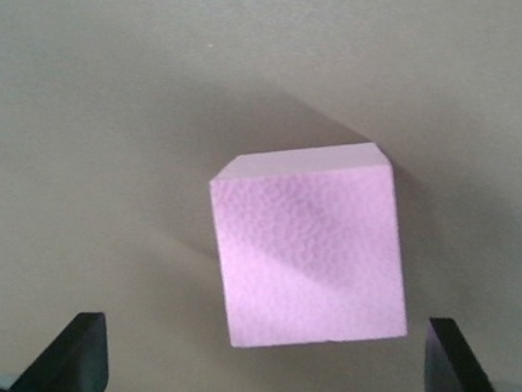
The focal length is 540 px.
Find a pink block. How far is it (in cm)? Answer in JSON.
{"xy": [307, 234], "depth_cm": 18.2}
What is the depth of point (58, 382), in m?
0.120
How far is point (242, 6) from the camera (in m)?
0.234
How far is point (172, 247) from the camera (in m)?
0.249
